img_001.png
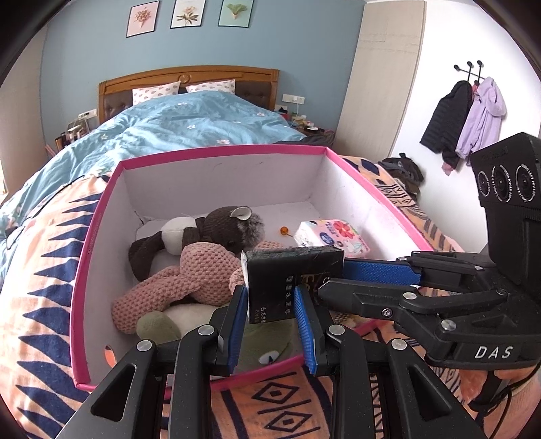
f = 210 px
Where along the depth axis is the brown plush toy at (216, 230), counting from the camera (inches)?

8.1 in.

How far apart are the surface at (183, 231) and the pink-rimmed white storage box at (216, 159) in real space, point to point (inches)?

Estimated: 4.0 in.

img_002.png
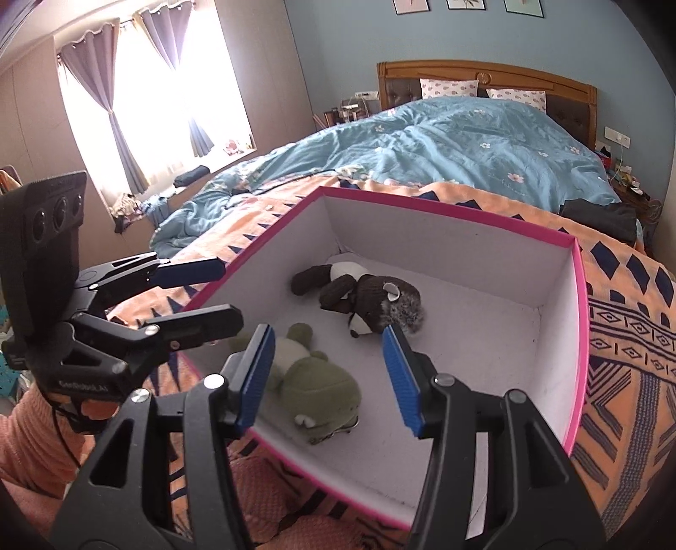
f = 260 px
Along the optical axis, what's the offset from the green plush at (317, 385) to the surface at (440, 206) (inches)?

The surface at (440, 206) is farther by 1.8 in.

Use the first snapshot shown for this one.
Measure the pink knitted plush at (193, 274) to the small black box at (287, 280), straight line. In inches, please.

roughly 3.1 in

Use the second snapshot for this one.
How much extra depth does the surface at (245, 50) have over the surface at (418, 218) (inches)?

About 53.9 in further away.

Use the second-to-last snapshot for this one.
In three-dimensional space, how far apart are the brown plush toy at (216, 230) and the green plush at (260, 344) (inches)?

~4.7 in

